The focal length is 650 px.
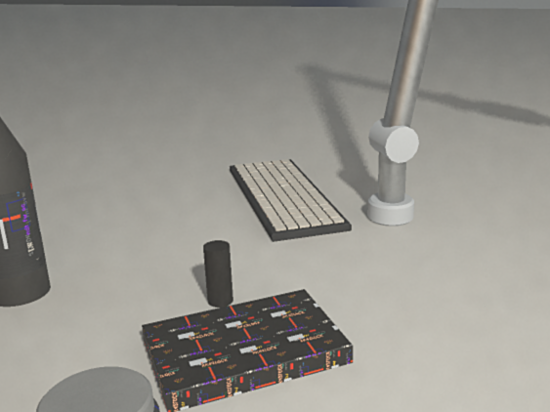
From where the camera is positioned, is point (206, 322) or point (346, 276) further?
point (346, 276)

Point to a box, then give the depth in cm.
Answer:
(242,349), 69.7 cm

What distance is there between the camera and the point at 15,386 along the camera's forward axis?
27.44 inches

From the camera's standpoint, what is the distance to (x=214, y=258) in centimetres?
80.2

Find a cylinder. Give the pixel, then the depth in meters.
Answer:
[218, 273], 0.810 meters

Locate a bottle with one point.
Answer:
(0, 198)

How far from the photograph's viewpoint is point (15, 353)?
0.752 metres

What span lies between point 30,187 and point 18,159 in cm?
4.4

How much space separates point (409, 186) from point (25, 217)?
2.230 feet

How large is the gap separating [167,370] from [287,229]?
0.387 meters

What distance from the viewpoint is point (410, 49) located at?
0.960m

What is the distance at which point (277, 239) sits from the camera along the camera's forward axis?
1002mm

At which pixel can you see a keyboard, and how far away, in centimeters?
(287, 200), 112.0 centimeters

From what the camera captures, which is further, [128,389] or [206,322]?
[206,322]

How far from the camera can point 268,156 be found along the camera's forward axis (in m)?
1.413

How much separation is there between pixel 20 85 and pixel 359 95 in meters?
1.138

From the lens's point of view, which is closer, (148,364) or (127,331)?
(148,364)

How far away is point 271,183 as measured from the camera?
120.4 cm

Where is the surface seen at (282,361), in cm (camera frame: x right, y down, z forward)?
(0.8, 16.1, 67.2)

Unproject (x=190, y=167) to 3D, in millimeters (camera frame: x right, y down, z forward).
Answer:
(-173, -80, 1360)

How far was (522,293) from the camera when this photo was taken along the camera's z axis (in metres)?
0.826
